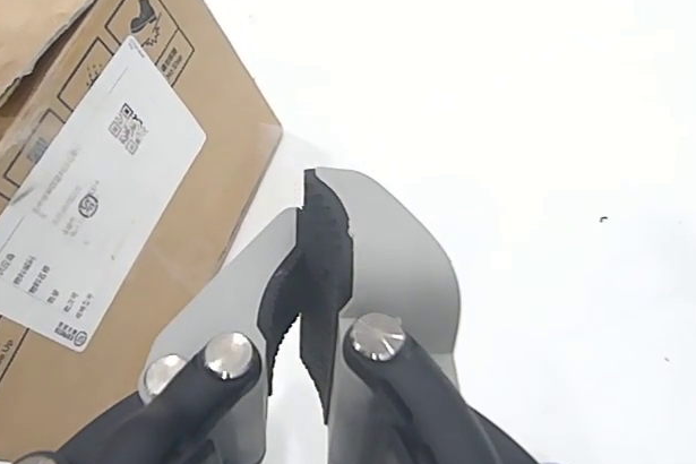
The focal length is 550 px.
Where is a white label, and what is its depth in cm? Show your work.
Location: (51, 264)
Edges: (15, 320), (171, 86)
Apparent size = √((171 - 15)² + (320 - 86)²) = 281 px
Real size ≈ 12.4 cm
Depth = focal length · real size / apparent size = 550 · 12.4 / 281 = 24.3 cm
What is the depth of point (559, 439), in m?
0.23
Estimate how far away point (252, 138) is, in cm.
32.7
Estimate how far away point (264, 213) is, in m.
0.34
